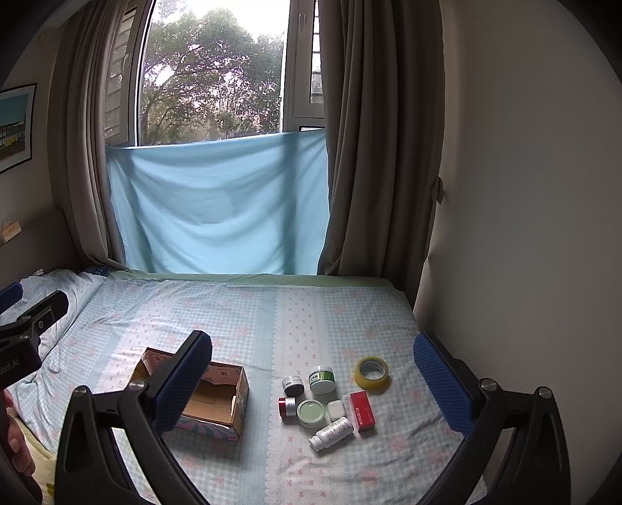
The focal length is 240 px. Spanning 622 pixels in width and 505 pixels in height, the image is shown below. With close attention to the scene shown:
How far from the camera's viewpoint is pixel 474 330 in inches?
25.77

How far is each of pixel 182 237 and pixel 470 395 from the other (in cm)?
136.1

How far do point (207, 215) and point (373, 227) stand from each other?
81.0 centimetres

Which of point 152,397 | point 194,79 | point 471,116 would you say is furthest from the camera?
point 194,79

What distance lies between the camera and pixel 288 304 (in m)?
0.90

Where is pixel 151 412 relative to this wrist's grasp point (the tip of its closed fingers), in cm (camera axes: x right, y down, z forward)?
(-5.7, 1.5, -7.2)

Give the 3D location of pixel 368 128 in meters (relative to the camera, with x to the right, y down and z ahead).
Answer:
(0.207, -0.501, 0.749)

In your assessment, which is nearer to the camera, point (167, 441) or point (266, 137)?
point (167, 441)

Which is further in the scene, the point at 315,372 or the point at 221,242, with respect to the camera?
the point at 221,242

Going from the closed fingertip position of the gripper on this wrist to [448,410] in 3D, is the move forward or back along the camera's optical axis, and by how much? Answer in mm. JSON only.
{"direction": "back", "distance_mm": 57}

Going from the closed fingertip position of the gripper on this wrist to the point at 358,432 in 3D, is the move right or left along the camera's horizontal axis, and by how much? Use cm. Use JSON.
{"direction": "right", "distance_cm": 11.5}

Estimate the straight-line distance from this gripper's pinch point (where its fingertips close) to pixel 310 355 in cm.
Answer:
61.7

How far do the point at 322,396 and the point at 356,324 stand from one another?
30.9 cm

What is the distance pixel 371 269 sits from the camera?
3.627ft

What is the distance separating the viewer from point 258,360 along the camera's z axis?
2.209 ft

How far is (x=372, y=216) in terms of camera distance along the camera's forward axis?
37.84 inches

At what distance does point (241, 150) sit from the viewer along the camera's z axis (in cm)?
98.7

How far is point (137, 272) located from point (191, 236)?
0.37 metres

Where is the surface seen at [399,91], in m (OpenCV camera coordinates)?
(0.344, -0.681, 0.701)

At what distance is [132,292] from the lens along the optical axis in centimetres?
88.7

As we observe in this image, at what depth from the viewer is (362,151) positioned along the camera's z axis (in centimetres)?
79.2

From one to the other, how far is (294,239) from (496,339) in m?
1.02

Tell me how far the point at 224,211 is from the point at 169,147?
0.46 meters

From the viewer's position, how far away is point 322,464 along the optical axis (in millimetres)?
404

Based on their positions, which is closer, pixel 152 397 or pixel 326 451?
pixel 152 397

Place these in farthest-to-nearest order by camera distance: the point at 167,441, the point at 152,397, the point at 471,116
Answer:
the point at 471,116, the point at 167,441, the point at 152,397

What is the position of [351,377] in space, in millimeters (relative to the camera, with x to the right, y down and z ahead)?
(116, 320, 629)
